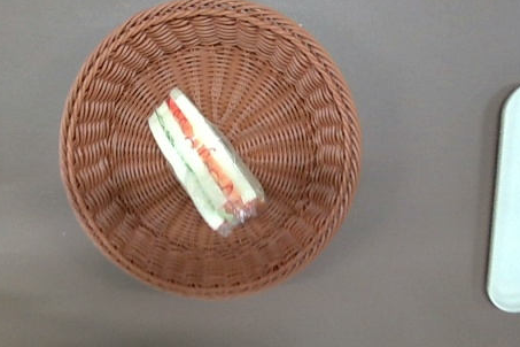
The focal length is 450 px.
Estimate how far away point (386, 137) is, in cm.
48.0
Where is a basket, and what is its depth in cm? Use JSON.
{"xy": [254, 71], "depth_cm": 44.8}
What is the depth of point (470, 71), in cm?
46.1
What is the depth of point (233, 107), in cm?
45.2
